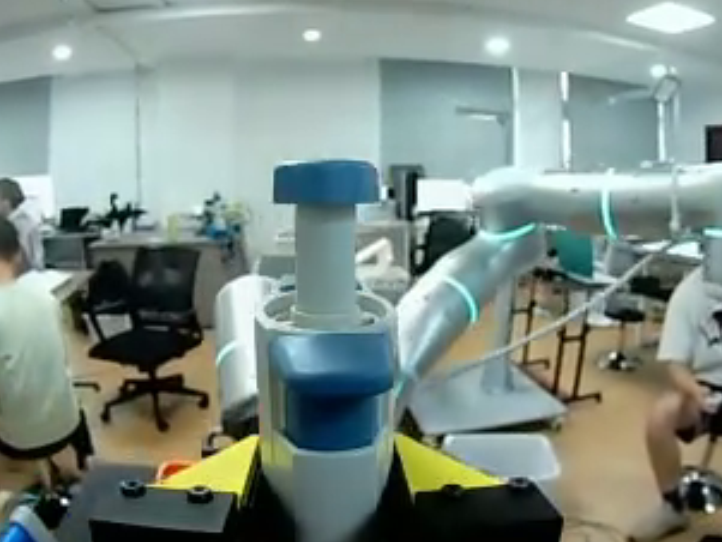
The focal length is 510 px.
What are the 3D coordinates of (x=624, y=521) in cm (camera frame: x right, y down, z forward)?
(105.8, 99.3, 164.7)

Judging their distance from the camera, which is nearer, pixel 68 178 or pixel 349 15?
pixel 349 15

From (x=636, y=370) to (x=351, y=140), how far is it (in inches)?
147.29

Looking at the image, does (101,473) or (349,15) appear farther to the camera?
(349,15)

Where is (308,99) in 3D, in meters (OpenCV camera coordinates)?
(-0.554, -1.853, 5.273)

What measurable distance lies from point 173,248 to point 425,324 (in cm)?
257.8

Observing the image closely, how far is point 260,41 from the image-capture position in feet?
14.438

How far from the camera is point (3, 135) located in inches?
182.65

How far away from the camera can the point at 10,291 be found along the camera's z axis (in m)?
1.432

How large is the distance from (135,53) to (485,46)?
3509 mm

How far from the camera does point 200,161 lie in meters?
5.003

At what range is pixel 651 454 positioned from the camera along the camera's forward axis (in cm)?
159.8

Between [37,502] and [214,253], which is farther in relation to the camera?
[214,253]

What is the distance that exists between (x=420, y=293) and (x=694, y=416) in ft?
4.938

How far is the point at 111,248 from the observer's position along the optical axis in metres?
3.747

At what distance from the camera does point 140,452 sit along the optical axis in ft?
7.098

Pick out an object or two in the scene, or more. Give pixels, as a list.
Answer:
- pipette (332, 358)

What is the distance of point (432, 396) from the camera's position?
8.678 feet
